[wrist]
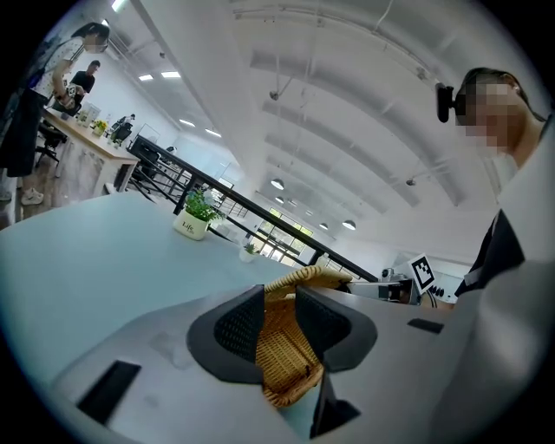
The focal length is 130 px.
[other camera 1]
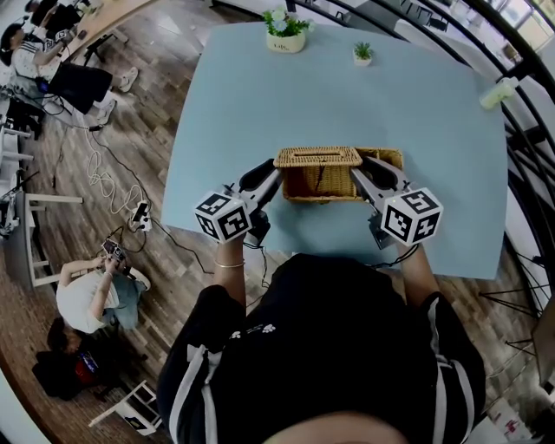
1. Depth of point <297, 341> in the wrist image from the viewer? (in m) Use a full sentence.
Point <297, 341> in the wrist image sits 0.23 metres from the camera.
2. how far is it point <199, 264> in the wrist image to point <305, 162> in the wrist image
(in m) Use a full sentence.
The 3D distance between point <199, 264> in the wrist image and point <305, 162> in the wrist image comes to 5.01 metres.
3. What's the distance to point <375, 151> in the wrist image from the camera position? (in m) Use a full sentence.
The z-distance from the camera to point <375, 151> in the wrist image is 2.62 metres.
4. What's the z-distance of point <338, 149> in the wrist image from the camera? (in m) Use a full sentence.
Seen from the camera, point <338, 149> in the wrist image lies at a depth of 3.31 metres.
